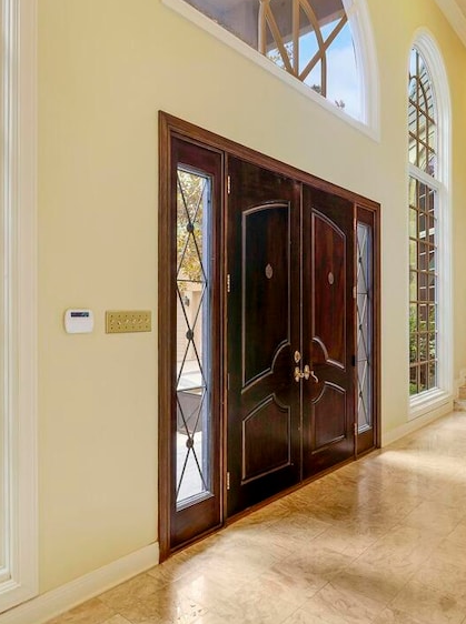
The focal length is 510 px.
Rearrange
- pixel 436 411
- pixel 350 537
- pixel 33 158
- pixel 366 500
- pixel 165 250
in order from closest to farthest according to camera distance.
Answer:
pixel 33 158 → pixel 165 250 → pixel 350 537 → pixel 366 500 → pixel 436 411

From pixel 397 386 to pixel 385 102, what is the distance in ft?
9.21

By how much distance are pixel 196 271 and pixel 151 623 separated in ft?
5.29

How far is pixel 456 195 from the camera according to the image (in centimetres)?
694

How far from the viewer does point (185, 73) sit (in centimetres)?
266

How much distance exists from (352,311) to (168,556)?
2.51 meters

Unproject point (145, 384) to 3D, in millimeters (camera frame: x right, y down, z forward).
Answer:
(-436, 348, 2568)

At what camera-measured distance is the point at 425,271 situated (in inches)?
249

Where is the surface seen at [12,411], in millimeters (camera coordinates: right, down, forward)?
(-860, 381, 2022)

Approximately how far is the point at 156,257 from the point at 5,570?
56.8 inches

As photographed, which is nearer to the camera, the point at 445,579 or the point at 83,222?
the point at 83,222

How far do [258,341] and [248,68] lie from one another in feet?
5.73

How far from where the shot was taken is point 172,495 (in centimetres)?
275

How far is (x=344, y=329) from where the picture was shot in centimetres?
437

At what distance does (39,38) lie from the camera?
1978 millimetres

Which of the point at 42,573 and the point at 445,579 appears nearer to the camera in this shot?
the point at 42,573

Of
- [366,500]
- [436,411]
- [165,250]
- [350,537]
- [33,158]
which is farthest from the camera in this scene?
[436,411]

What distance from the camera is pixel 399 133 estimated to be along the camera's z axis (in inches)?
206

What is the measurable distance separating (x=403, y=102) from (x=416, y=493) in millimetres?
3790

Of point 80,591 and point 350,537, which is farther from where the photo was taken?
point 350,537

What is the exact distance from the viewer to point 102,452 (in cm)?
239

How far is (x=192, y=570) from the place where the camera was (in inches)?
104

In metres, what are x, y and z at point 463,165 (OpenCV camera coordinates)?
(3.22, -2.07, 7.17)
